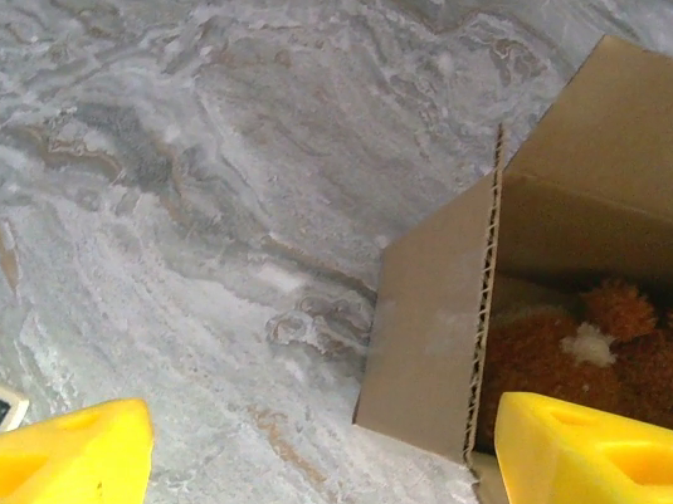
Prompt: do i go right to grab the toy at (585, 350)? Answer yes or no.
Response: Yes.

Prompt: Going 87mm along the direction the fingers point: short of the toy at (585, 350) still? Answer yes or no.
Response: Yes.

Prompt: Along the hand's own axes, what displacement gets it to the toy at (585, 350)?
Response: 155mm to the right, then 111mm down, then 163mm forward.

